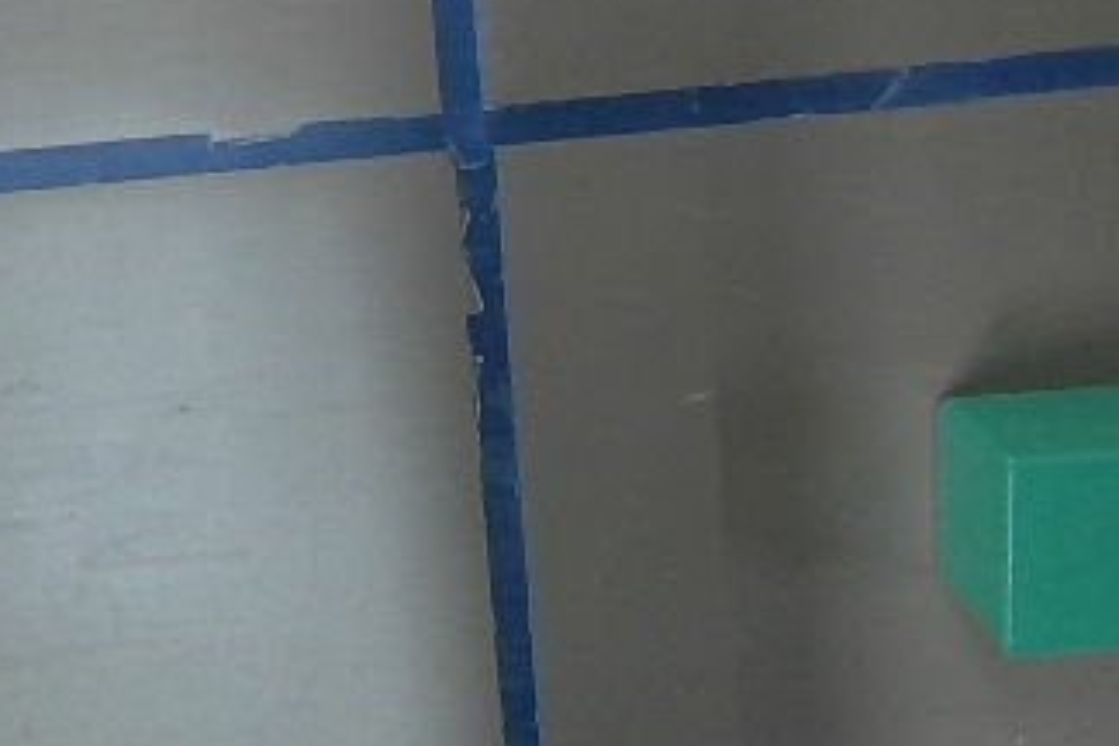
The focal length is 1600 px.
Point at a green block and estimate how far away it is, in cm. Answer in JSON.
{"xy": [1079, 495], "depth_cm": 36.2}
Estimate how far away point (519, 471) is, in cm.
41.2
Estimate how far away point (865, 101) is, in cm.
39.0
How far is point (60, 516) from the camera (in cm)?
41.4
